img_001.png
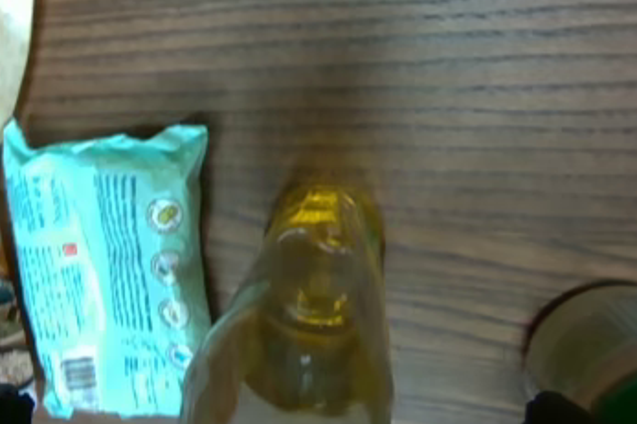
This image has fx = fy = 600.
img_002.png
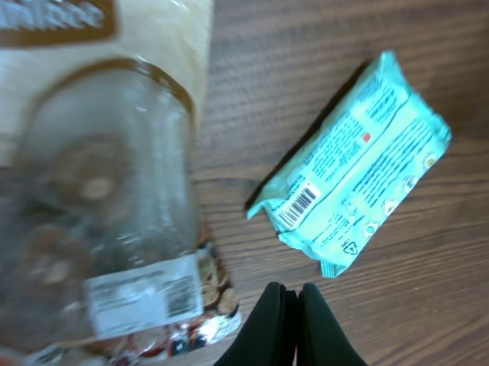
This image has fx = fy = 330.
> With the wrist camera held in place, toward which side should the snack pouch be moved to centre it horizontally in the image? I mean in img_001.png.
Right.
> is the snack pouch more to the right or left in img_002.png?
Right.
